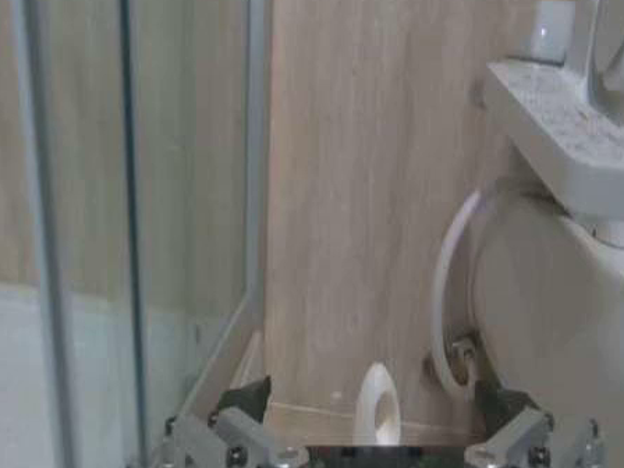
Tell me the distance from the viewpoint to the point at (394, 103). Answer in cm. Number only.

71.5

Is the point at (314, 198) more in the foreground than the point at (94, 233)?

Nope.

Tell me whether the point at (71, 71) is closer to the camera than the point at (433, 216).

Yep.

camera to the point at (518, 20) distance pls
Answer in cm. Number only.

68.7

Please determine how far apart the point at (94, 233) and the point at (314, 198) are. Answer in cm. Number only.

39.7

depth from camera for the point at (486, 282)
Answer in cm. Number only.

59.3

